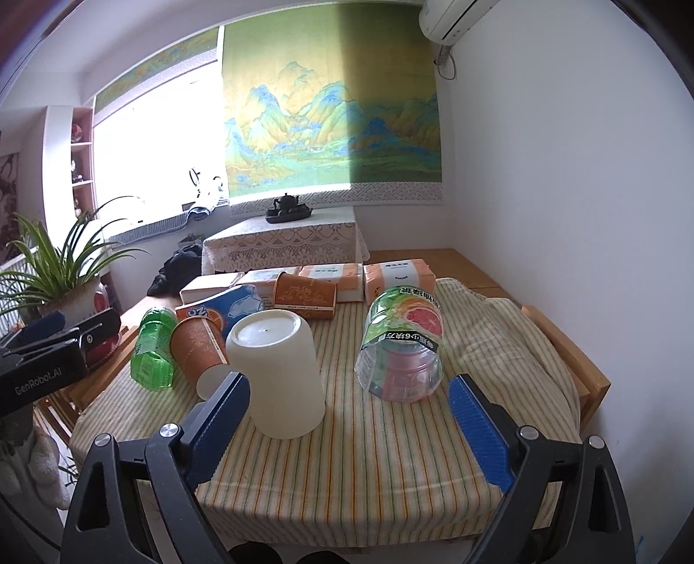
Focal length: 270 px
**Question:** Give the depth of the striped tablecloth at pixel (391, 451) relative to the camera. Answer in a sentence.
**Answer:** The estimated depth of the striped tablecloth at pixel (391, 451) from the camera is 19.7 centimetres.

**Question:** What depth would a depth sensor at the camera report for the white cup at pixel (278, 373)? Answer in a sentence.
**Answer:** The white cup at pixel (278, 373) is at a depth of 18.4 centimetres.

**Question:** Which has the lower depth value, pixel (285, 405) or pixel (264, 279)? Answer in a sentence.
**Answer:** Of pixel (285, 405) and pixel (264, 279), the camera is closer to pixel (285, 405).

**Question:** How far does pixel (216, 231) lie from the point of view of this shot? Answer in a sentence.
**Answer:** The estimated depth of pixel (216, 231) from the camera is 174.9 centimetres.

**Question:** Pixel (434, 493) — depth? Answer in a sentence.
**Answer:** Measured from the camera, pixel (434, 493) is 15.5 centimetres away.

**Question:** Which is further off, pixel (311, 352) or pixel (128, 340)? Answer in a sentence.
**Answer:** Of pixel (311, 352) and pixel (128, 340), the one sitting further away is pixel (128, 340).

